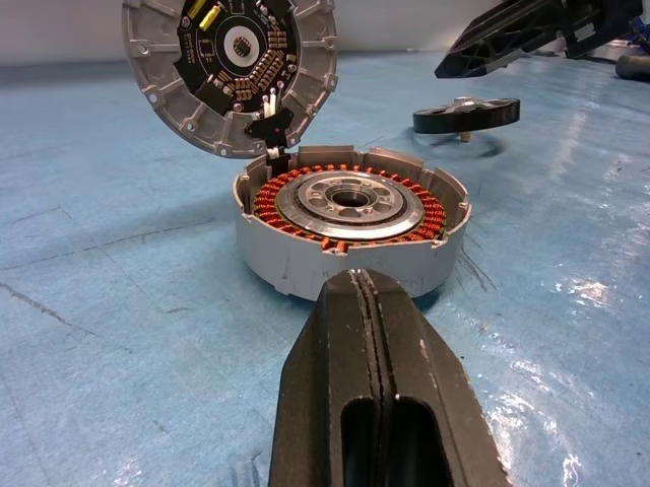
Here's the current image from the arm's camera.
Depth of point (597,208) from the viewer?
Point (597,208) sits about 24.8 cm away.

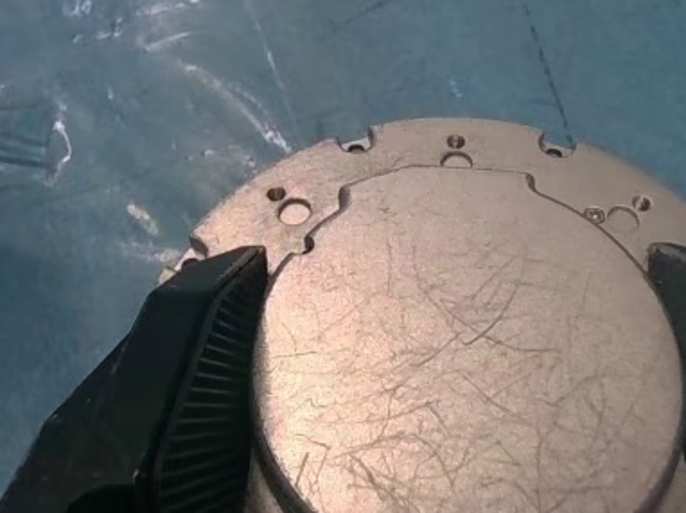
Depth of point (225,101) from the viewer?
Point (225,101) sits about 17.3 cm away.

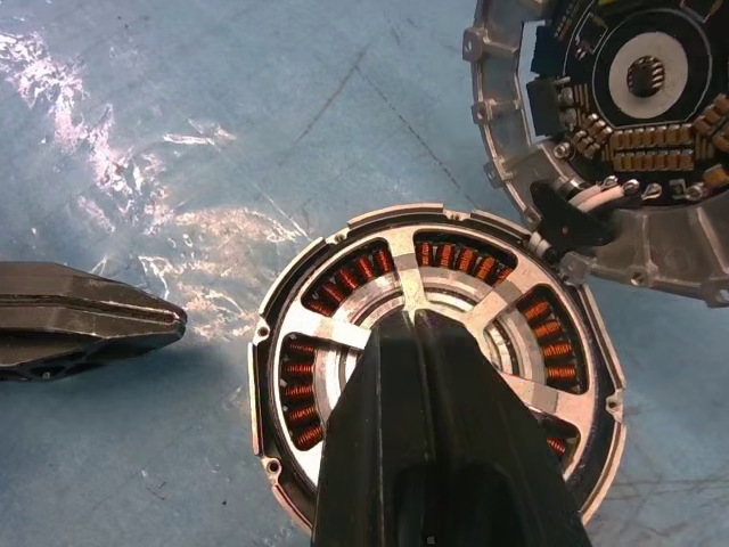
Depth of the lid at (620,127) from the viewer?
The lid at (620,127) sits about 9.9 cm away.

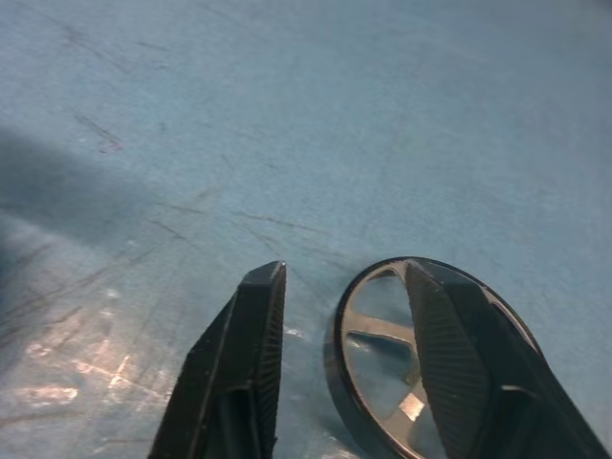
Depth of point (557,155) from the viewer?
Point (557,155) sits about 22.2 cm away.

